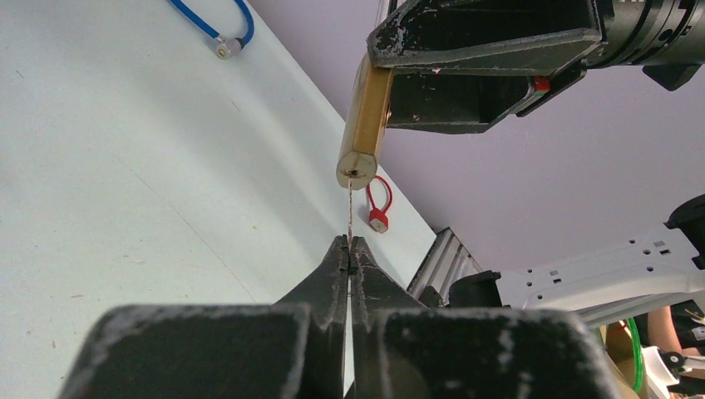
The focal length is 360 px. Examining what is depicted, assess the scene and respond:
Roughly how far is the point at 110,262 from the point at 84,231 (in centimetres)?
3.5

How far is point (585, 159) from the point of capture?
2.063ft

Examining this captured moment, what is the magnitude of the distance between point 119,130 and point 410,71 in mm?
373

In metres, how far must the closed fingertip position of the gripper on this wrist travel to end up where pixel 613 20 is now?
0.157

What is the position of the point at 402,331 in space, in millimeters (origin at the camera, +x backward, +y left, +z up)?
(-33, -4, -12)

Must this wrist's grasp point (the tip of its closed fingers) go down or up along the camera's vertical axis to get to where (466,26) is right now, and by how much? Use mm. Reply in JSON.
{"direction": "up", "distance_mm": 84}

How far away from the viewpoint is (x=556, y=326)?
0.110 ft

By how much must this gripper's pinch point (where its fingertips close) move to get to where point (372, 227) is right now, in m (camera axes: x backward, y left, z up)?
(-0.453, -0.031, -0.027)

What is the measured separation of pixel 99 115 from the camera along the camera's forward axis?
378mm

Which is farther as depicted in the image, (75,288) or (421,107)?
(75,288)

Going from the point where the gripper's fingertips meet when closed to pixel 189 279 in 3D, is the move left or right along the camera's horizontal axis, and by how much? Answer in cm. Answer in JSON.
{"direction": "left", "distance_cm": 16.1}

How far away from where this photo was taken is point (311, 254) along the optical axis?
1.562 ft

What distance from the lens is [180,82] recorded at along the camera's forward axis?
483mm

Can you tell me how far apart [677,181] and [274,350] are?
0.775m

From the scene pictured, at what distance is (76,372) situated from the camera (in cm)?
3.1

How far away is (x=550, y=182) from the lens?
0.666m

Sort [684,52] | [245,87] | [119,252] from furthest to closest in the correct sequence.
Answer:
[245,87], [119,252], [684,52]

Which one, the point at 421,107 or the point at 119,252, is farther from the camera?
the point at 119,252

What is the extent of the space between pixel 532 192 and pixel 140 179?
64.7cm

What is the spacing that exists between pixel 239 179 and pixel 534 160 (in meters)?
0.526

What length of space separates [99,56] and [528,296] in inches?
22.66

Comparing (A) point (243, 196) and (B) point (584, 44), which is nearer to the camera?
(B) point (584, 44)

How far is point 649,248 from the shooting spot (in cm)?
37.1

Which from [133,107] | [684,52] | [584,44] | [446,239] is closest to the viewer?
[584,44]

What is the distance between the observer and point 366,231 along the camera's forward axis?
1.920 feet

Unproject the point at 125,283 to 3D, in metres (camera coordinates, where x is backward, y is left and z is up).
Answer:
(-0.309, 0.201, -0.073)

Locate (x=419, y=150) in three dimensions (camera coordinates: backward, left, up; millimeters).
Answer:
(-750, -134, 104)
